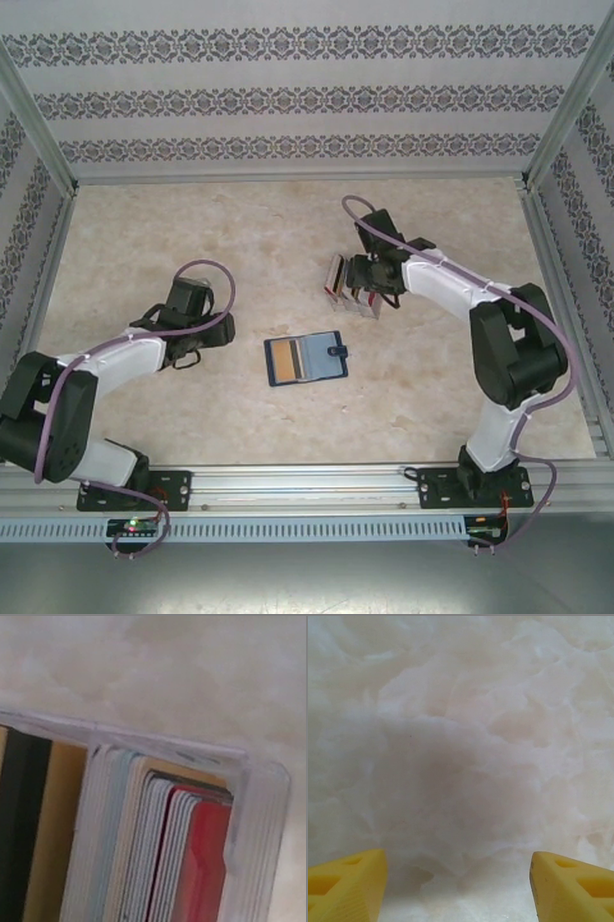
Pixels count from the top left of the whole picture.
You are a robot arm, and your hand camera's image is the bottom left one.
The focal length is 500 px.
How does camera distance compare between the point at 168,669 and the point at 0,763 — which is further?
the point at 168,669

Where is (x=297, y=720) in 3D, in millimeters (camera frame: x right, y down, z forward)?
(44, -15, 155)

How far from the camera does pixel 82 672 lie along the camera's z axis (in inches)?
6.28

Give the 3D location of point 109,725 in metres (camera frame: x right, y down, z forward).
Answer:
(-0.014, -0.014, 0.158)

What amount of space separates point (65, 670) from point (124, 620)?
0.025 metres

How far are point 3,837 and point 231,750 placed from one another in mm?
82

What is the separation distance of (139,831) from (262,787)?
0.069 meters

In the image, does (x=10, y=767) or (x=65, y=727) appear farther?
(x=65, y=727)

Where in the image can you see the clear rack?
[264,859]

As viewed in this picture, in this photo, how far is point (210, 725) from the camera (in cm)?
15.6

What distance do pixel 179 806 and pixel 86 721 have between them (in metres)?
0.072

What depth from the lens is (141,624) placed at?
0.159 m

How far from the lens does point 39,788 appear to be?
101 millimetres

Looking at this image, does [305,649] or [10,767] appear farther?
[305,649]

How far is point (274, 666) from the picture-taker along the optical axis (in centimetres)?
15.6

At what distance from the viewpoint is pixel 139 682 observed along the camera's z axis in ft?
0.519

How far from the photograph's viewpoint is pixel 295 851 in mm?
153

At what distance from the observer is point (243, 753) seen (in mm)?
155
